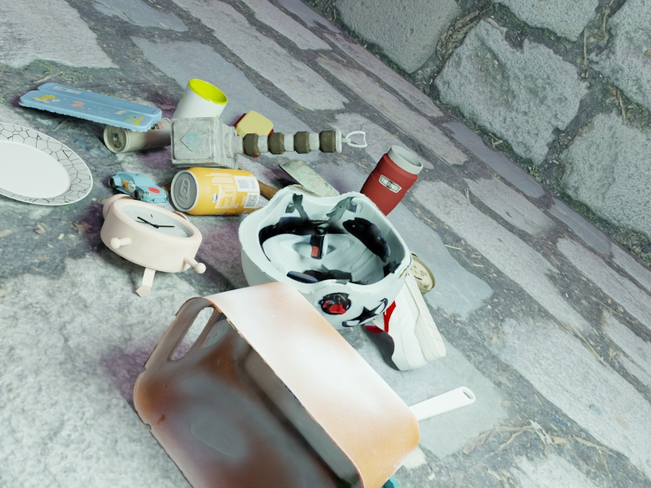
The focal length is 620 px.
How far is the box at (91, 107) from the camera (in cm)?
104.9
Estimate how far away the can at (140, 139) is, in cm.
110.2
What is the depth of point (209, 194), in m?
1.02
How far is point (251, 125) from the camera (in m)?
1.38
